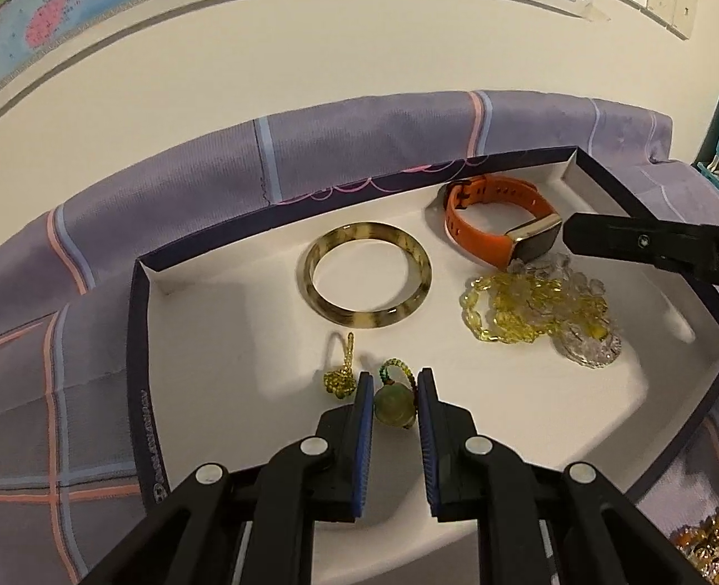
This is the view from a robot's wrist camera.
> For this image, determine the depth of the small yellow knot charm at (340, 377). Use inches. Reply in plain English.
From the lens, the small yellow knot charm at (340, 377) is about 5.3 in away.
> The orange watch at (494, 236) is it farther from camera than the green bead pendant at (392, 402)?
Yes.
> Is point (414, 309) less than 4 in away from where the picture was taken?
No.
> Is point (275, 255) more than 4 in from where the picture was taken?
Yes.
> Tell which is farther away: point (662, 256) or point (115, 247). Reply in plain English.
Given point (662, 256) and point (115, 247), the farther one from the lens is point (115, 247).
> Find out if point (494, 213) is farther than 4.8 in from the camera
Yes.
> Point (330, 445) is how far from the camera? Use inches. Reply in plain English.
The scene depth at point (330, 445) is 3.1 in.
